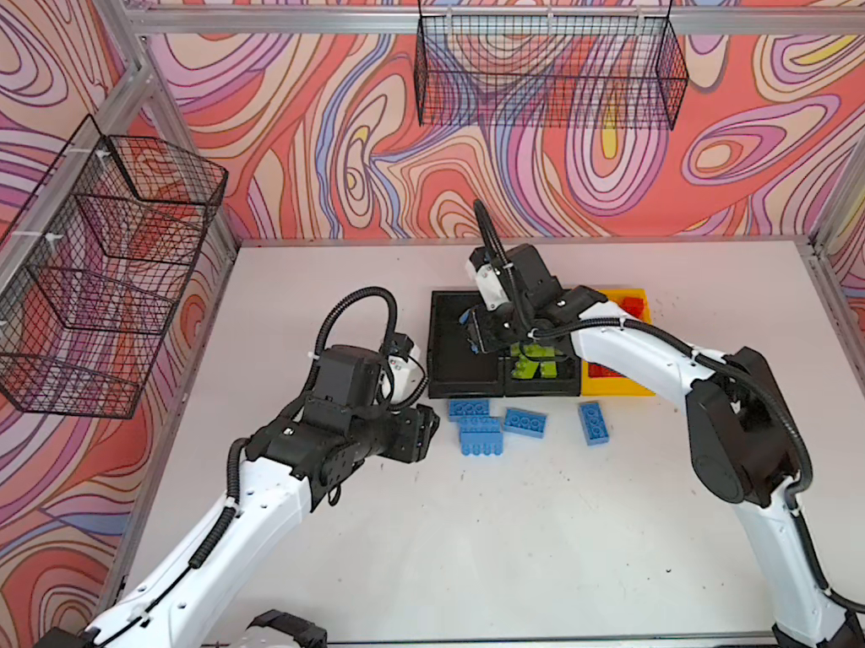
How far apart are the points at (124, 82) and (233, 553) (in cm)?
78.6
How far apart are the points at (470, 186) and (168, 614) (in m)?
0.895
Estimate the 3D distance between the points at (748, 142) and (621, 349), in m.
0.652
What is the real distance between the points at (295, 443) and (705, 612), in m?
0.594
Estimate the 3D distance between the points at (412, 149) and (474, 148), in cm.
11.2
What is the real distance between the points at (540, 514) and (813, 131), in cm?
82.1
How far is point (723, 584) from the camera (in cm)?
82.9
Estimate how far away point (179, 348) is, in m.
1.088
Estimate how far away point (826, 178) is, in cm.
119.1
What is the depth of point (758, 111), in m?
1.068
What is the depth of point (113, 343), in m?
0.763
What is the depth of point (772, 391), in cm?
60.0
